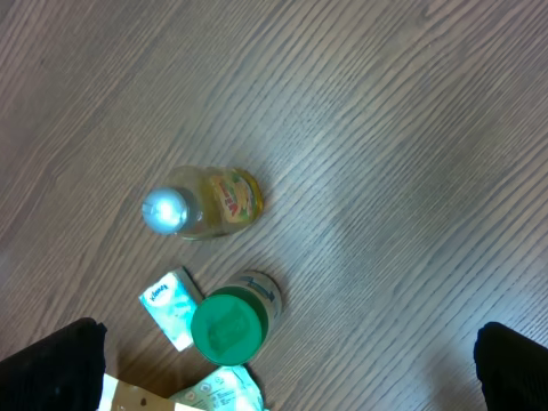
Of the spot at (x=11, y=47) and the spot at (x=481, y=259), the more remote from the camera is the spot at (x=11, y=47).
Seen from the camera, of the spot at (x=216, y=153) and the spot at (x=509, y=386) the further one is the spot at (x=216, y=153).
From where the picture was taken, the spot at (x=304, y=277) is about 39.4 cm away.
The depth at the spot at (x=507, y=360) is 7.8 cm.
From the viewpoint of this photo, the spot at (x=118, y=339) is 45.2 cm away.
The spot at (x=509, y=386) and the spot at (x=507, y=360) are 0.6 cm apart.
